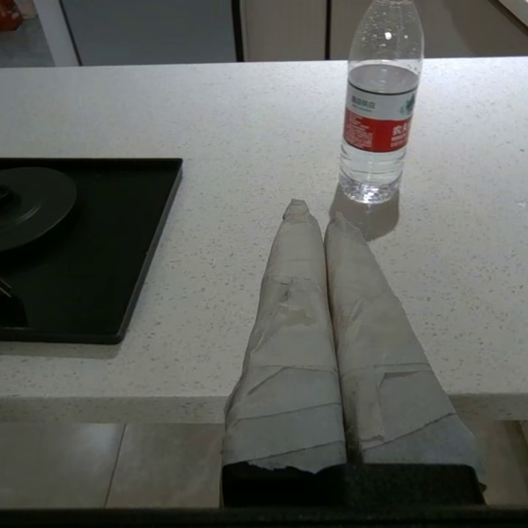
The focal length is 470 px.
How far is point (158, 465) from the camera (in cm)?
102.6
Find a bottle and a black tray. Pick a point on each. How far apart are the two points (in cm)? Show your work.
Bottle: at (385, 61), depth ≈ 38.1 cm
Black tray: at (75, 283), depth ≈ 39.1 cm
Difference in the image plane ≈ 31.4 cm
Depth difference = 39.1 − 38.1 = 1.0 cm
Straight-line distance = √(difference in the image plane² + depth difference²) = √(31.4² + 1.0²) = 31.4 cm
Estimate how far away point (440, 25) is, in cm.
146.9
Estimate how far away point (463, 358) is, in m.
0.34
